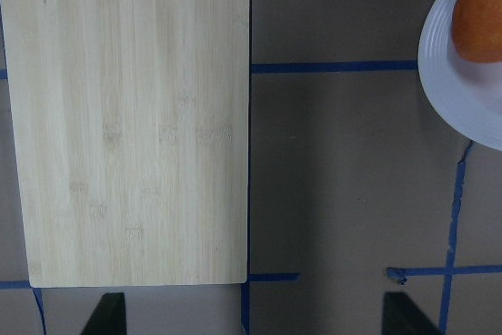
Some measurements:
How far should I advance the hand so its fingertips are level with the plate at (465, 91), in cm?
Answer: That'd be 29.6 centimetres.
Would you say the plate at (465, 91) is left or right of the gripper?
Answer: My answer: right.
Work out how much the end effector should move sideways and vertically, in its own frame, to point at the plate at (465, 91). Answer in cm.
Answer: You'd move 24.5 centimetres to the right and 8.8 centimetres up.
